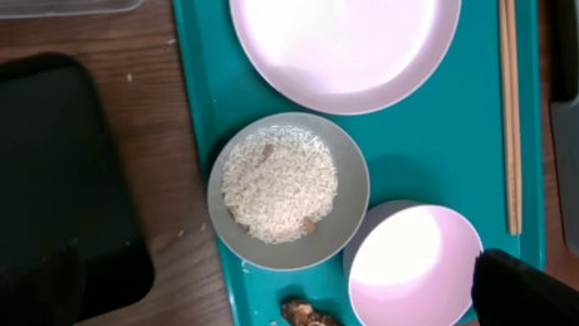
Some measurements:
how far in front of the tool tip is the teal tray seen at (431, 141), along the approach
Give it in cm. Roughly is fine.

Measured along the approach axis, the fingertips are short of the teal tray seen at (431, 141) by 25 cm.

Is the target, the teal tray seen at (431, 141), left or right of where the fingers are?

The teal tray seen at (431, 141) is positioned to the gripper's right.

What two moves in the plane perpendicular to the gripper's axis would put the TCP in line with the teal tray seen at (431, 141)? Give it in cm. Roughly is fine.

The in-plane displacement from the gripper axis to the teal tray seen at (431, 141) amounts to 14 cm right and 11 cm down.

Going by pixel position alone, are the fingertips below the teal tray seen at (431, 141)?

Yes.

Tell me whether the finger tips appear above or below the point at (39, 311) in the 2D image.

The finger tips appear above the point at (39, 311) in the 2D image.

